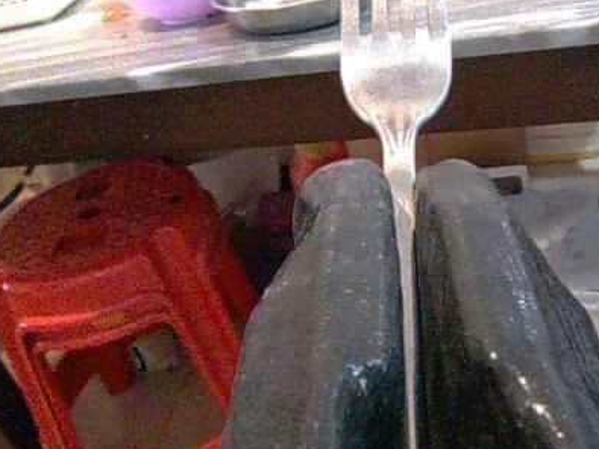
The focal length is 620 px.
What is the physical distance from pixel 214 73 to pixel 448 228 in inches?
17.11

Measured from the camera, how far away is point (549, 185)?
0.967m

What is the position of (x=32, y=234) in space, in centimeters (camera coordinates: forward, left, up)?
(85.7, 35.3, -1.0)

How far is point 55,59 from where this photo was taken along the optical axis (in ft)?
1.904

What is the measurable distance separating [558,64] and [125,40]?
39.8 centimetres

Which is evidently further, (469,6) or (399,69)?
(469,6)

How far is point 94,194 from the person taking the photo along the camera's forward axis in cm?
91.2

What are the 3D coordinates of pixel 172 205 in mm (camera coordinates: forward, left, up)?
(834, 168, 27)

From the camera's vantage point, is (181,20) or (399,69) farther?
(181,20)

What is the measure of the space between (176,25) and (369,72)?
528 mm

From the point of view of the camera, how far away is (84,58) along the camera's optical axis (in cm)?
56.5

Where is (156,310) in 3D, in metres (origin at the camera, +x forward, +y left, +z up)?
(0.802, 0.177, -0.105)

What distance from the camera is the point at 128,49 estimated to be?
1.848 ft

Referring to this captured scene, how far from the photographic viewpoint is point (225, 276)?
0.942m

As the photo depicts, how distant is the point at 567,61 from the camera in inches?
16.78

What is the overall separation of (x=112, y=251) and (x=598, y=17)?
0.607m

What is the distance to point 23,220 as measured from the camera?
0.893 metres

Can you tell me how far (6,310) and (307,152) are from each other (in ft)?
1.813

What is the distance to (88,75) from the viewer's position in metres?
0.522

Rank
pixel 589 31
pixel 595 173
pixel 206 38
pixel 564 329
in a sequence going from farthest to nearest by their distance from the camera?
pixel 595 173
pixel 206 38
pixel 589 31
pixel 564 329

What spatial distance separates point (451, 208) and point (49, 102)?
0.535 metres

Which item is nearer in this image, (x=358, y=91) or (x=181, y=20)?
(x=358, y=91)

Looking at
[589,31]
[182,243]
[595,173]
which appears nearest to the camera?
[589,31]
